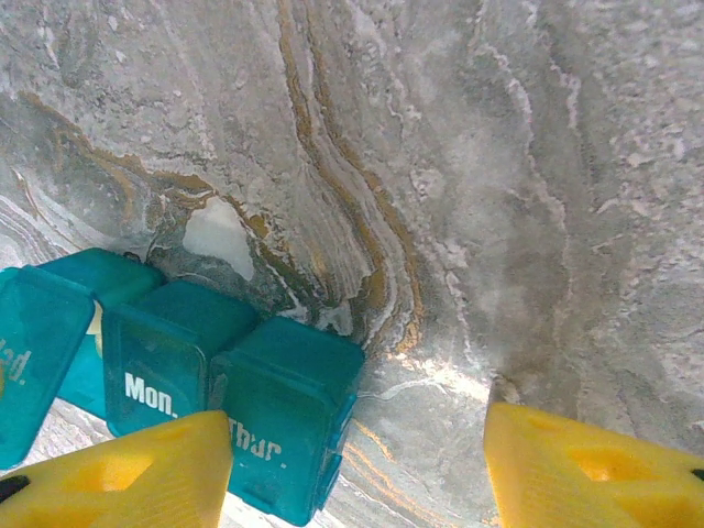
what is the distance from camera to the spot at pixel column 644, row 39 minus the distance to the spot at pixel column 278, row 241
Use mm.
-35 millimetres
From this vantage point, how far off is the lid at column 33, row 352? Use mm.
94 millimetres
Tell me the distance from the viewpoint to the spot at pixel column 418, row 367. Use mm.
99 millimetres
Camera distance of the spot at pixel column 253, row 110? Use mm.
93 millimetres
